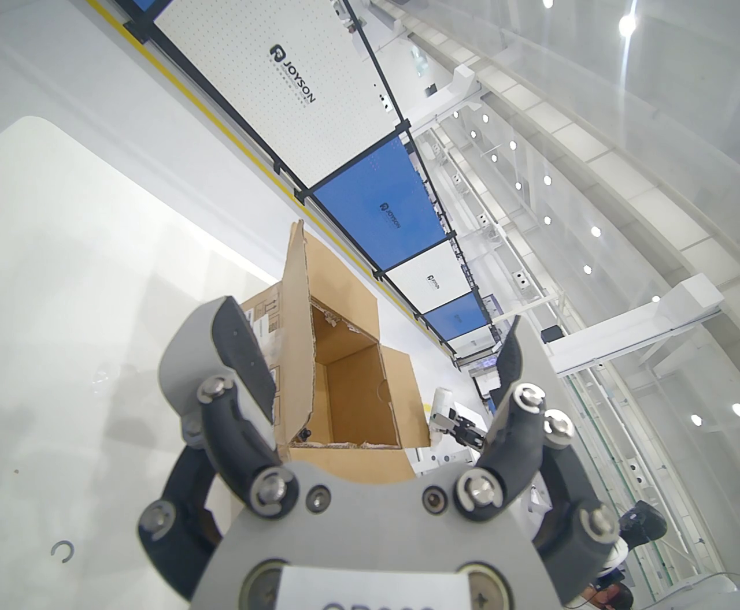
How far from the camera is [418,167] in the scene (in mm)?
2681

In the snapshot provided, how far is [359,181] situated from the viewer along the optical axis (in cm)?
265.5

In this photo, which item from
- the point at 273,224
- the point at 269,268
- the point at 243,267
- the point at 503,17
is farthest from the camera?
the point at 503,17

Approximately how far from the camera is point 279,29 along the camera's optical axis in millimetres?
1660

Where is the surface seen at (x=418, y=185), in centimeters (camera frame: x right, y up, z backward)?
(43.8, 123.0, -281.2)

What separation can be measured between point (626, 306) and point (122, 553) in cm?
695.6

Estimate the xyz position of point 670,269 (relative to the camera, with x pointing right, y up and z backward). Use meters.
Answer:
(4.623, 0.566, -3.989)

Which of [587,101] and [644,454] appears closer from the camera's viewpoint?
[587,101]

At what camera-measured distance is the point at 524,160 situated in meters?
6.051

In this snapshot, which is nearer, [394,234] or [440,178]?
[394,234]

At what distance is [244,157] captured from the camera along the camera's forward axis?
2069 millimetres

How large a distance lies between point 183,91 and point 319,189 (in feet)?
4.018

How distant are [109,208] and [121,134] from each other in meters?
1.297

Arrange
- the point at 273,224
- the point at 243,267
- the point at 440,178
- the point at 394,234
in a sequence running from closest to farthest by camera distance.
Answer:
1. the point at 243,267
2. the point at 273,224
3. the point at 394,234
4. the point at 440,178

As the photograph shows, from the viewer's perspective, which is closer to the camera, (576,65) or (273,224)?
(273,224)

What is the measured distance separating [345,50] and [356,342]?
2.224 meters

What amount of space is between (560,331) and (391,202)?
491.5 cm

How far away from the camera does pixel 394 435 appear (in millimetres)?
525

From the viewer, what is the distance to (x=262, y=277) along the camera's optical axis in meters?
0.628

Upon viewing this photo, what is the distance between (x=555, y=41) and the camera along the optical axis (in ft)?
13.520

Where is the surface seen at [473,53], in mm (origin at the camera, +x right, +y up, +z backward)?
(2176, 5669, -5855)

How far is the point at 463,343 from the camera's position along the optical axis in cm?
591.2

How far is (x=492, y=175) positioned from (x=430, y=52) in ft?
11.065
